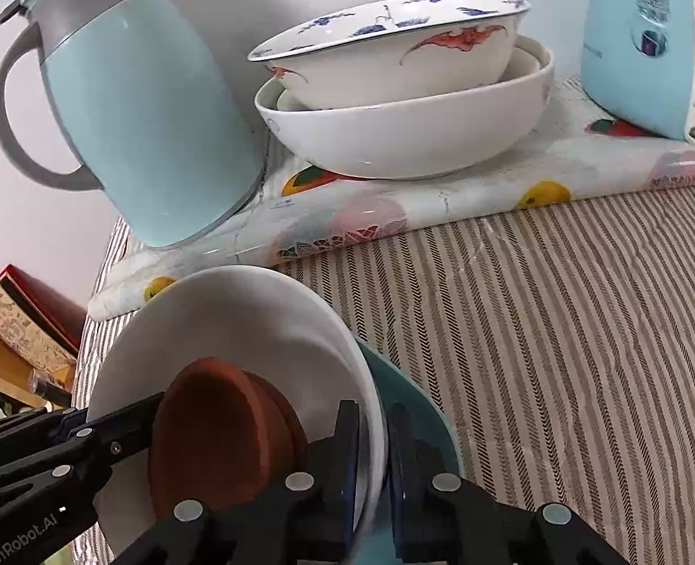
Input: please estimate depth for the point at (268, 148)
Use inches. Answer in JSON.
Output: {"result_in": 12.1}
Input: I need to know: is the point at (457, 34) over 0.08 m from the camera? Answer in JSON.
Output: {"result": true}
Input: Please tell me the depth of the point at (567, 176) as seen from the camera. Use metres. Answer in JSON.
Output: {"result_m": 0.177}
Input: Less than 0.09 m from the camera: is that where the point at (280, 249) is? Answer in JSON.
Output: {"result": false}
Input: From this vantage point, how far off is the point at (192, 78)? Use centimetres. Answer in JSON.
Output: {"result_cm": 19.1}
